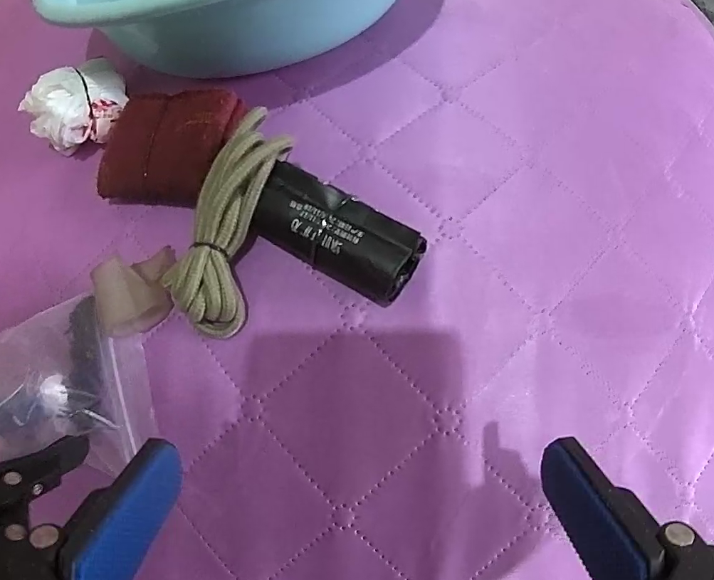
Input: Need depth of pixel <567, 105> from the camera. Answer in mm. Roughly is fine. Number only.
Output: 218
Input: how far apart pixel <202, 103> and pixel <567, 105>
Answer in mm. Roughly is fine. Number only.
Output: 201
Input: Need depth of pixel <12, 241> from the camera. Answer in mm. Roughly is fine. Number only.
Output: 212
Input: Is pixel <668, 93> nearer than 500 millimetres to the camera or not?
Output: Yes.
